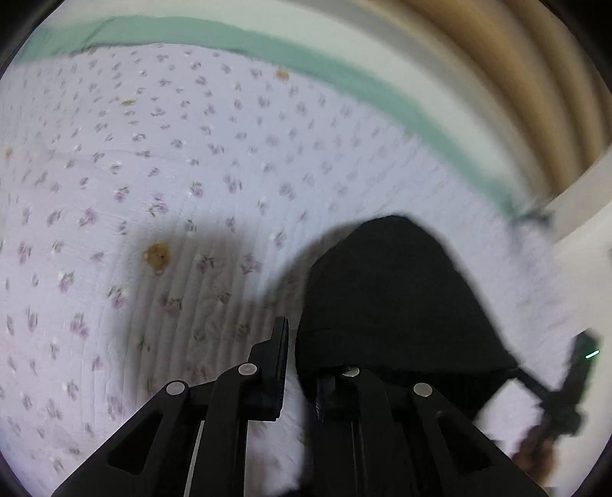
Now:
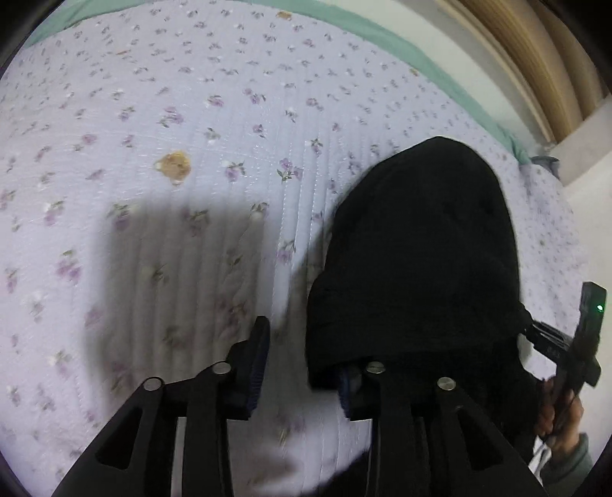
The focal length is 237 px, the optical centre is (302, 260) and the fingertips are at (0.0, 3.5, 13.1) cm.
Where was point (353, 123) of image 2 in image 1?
[323, 209]
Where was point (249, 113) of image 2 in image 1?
[224, 205]
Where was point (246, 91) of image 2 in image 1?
[226, 177]
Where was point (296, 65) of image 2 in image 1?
[283, 137]
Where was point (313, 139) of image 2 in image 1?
[279, 232]
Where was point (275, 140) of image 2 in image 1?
[243, 234]
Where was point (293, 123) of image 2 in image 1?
[262, 215]
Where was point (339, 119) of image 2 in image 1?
[309, 206]
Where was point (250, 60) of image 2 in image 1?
[240, 131]
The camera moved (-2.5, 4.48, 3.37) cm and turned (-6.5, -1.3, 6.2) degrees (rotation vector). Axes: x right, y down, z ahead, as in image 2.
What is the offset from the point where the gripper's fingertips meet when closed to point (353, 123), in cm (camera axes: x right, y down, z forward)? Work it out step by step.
In image 1: (323, 209)
Lens distortion: too large to triangulate
Estimated depth ≈ 18.0 cm
Right of the camera ≈ 4.5 cm
Down from the camera ≈ -12.1 cm
Offset = (right, down, depth) - fingertips = (4.5, -12.1, 18.0) - (0.0, 3.5, 13.1) = (4.5, -15.6, 4.9) cm
Between the fingers? no
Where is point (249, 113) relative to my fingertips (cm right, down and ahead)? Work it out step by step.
In image 1: (224, 205)
Lens distortion: too large to triangulate
Estimated depth ≈ 14.0 cm
Right of the camera ≈ -3.7 cm
Down from the camera ≈ -10.3 cm
Offset = (right, down, depth) - fingertips = (-3.7, -10.3, 14.0) - (0.0, 3.5, 13.1) = (-3.7, -13.8, 0.9) cm
Between the fingers? no
